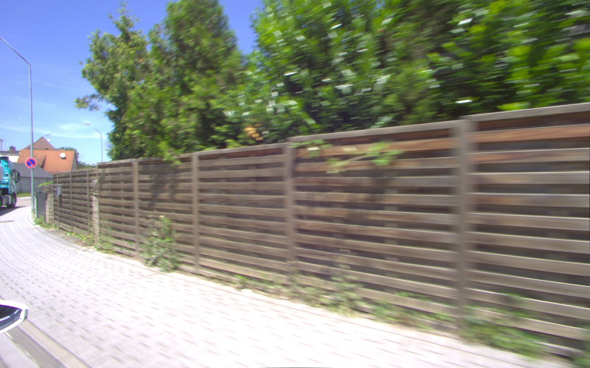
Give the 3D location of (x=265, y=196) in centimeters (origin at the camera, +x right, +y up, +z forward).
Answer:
(-37, -8, 374)

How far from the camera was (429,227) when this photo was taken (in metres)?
2.71

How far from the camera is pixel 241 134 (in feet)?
15.3

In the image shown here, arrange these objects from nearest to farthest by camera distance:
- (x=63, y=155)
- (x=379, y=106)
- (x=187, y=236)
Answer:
(x=379, y=106)
(x=187, y=236)
(x=63, y=155)

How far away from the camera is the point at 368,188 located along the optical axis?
3022 mm

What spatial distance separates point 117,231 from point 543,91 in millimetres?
7119

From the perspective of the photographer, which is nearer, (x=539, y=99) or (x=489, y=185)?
(x=489, y=185)

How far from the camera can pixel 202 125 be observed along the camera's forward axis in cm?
487

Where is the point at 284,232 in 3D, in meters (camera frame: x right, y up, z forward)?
(-0.13, -0.50, 3.65)

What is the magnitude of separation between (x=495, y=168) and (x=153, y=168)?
502cm

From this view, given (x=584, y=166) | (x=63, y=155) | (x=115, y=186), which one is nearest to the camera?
(x=584, y=166)

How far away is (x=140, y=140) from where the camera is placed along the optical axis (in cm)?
547

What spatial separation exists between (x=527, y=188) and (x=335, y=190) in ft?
5.31

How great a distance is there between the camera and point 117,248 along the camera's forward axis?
6.19m

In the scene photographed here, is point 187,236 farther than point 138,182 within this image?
No

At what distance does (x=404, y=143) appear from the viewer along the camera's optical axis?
2.78m

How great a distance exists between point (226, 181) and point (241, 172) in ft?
1.09

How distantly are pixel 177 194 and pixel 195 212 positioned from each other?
553mm

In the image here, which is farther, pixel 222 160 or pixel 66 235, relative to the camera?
pixel 66 235

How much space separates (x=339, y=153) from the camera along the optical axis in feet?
10.3

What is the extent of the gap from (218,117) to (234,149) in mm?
992

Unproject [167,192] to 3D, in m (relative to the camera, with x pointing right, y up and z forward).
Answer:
(-2.16, -0.04, 5.09)

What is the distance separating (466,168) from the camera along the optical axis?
2493 mm
